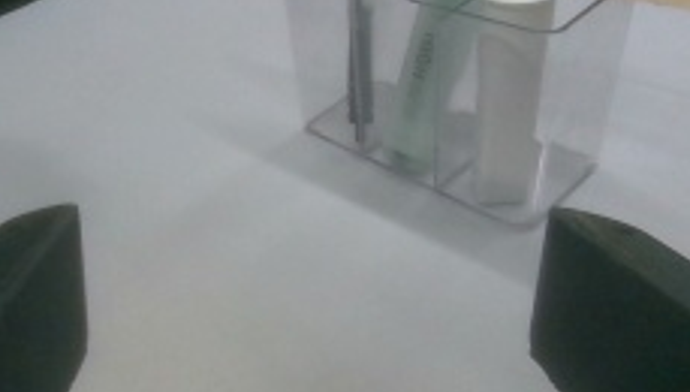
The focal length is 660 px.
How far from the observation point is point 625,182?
0.29 metres

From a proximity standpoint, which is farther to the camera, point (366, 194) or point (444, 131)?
point (366, 194)

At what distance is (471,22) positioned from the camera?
0.753ft

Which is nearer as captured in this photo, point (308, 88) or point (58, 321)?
point (58, 321)

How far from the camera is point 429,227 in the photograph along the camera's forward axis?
0.28 m

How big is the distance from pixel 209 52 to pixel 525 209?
0.755ft

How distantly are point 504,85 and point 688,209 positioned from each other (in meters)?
0.10

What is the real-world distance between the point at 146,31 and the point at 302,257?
25.0 centimetres

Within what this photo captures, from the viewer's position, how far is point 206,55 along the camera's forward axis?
407mm

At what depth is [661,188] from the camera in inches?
11.32

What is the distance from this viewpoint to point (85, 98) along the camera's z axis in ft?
1.25

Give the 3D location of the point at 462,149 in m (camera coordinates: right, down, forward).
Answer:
(0.045, -0.019, 0.269)

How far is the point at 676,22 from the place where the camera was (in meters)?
0.39

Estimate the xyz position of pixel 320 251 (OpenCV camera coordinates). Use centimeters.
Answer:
(-1.1, 2.3, 27.1)

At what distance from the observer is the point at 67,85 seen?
0.39 meters

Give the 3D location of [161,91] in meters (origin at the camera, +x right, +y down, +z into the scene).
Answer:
(-0.109, -0.062, 0.377)

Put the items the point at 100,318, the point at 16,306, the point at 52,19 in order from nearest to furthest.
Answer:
the point at 16,306 < the point at 100,318 < the point at 52,19

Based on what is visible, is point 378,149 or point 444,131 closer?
point 444,131

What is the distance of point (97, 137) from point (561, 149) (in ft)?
0.76

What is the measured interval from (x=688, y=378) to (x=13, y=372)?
0.231 feet

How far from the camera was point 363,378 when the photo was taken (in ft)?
0.73

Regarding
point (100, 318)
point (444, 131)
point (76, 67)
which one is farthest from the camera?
point (76, 67)

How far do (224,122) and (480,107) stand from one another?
0.15m
